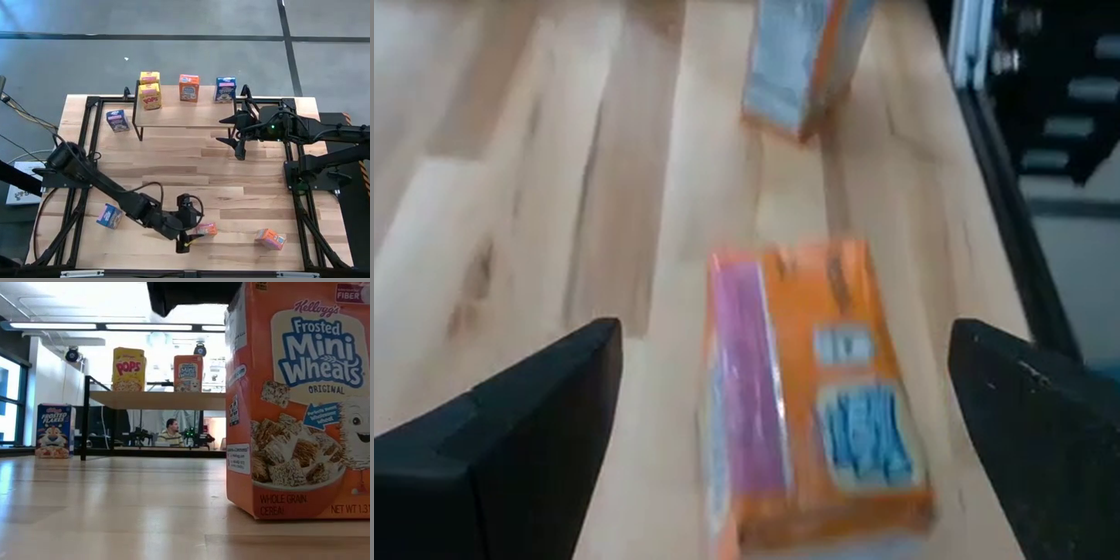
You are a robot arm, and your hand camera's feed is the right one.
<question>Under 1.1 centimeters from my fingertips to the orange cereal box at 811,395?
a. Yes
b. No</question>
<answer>b. No</answer>
